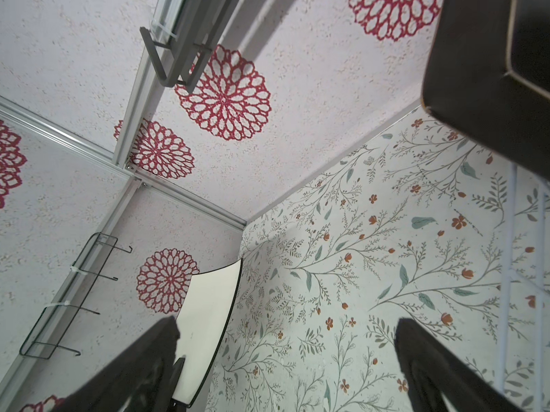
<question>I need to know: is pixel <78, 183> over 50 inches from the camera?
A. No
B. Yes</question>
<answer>A. No</answer>
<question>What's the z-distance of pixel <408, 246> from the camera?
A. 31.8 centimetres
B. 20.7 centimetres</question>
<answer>A. 31.8 centimetres</answer>
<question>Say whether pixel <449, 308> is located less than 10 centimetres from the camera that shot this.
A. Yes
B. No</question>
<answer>B. No</answer>
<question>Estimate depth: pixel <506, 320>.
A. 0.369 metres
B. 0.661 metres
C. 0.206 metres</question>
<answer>C. 0.206 metres</answer>
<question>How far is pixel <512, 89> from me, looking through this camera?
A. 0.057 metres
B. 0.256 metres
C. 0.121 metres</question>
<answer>C. 0.121 metres</answer>
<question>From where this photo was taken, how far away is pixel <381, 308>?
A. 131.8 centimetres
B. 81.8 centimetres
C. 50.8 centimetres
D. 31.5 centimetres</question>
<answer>D. 31.5 centimetres</answer>
